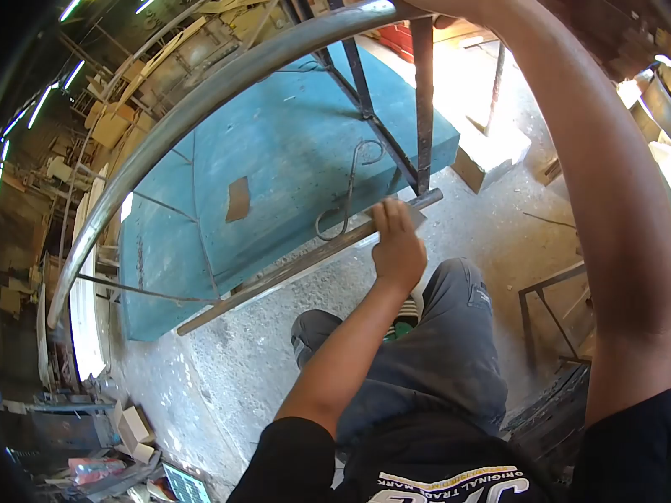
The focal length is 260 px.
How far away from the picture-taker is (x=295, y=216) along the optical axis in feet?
1.80

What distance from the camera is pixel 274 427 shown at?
26.5cm

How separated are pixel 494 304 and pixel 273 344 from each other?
3.368 feet

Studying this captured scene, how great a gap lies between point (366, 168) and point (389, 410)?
50.8 centimetres

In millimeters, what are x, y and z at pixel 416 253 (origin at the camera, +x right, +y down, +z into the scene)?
(143, 2, 441)

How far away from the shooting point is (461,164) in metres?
1.03

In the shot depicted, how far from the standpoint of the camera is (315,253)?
506 mm

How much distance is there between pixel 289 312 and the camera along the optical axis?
1188 mm

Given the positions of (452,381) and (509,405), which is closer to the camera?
(452,381)

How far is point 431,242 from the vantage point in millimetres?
1057

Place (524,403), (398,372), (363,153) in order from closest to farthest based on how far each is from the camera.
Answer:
(398,372)
(363,153)
(524,403)

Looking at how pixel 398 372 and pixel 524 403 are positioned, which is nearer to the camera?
pixel 398 372

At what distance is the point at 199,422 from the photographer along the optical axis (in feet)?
4.33

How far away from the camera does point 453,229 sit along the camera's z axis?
3.457 ft

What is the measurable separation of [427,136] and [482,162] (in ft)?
2.48

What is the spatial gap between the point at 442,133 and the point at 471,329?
43.7 centimetres

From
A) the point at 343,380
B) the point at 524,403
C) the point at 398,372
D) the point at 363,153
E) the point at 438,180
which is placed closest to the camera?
the point at 343,380

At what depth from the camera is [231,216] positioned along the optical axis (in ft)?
1.94

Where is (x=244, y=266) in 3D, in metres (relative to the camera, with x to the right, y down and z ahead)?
(-0.237, 0.037, 0.639)

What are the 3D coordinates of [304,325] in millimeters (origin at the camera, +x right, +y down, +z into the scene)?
(-82, 193, 657)

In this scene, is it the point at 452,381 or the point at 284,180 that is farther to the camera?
the point at 284,180

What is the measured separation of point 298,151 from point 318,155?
0.06 metres

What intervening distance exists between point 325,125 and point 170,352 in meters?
1.89
